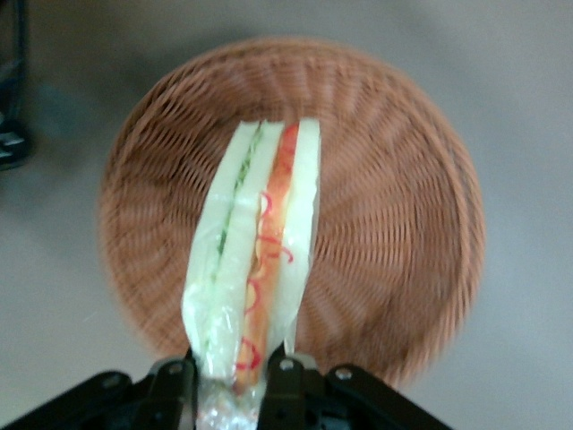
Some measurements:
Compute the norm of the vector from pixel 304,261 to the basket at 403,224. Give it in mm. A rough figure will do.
It comes to 170 mm.
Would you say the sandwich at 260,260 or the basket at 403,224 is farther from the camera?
The basket is the more distant one.
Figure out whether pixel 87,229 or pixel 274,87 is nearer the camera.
Pixel 274,87 sits closer.
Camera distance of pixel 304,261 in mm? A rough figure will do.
Around 145 mm.
